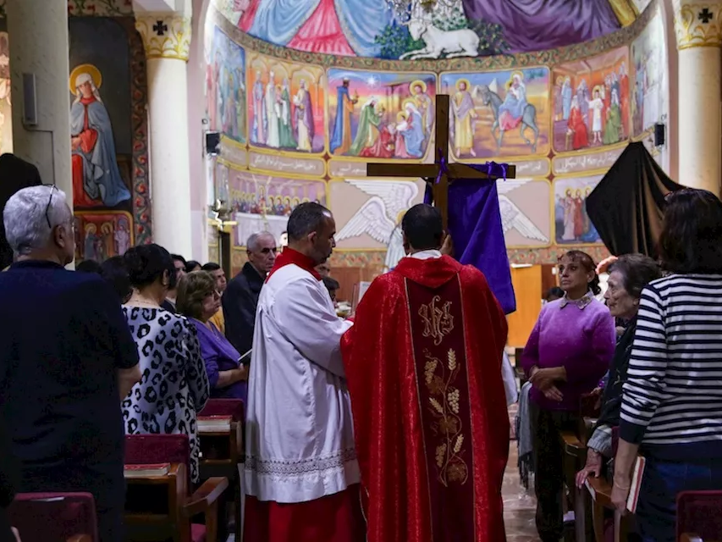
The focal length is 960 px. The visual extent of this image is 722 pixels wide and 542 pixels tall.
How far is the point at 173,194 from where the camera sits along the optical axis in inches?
494

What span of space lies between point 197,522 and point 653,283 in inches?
99.6

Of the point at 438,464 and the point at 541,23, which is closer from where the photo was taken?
the point at 438,464

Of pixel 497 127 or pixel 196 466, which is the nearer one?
pixel 196 466

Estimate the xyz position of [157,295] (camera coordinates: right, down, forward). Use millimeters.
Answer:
(-855, 101, 4094)

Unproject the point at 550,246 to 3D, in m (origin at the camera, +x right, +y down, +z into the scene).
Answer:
(3.48, -0.44, 17.38)

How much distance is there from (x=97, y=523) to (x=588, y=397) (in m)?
2.70

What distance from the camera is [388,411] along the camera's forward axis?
4224mm

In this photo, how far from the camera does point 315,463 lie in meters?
4.29

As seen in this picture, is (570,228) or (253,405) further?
(570,228)

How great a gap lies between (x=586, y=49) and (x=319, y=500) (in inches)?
556

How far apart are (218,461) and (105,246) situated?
27.0 ft

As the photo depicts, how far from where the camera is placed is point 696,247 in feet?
9.50

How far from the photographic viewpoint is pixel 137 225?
12.6 metres

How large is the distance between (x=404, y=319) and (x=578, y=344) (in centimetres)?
134

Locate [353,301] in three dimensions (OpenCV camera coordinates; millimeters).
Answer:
(-113, 459, 14662)

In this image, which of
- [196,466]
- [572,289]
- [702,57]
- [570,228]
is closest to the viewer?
[196,466]

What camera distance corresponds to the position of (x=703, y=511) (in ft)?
8.88

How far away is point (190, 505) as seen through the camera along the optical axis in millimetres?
3775

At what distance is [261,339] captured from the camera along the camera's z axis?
14.4 feet

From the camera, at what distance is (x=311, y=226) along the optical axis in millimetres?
4327

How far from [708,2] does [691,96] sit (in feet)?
3.81

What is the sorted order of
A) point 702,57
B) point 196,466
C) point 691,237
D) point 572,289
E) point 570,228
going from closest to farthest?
point 691,237
point 196,466
point 572,289
point 702,57
point 570,228
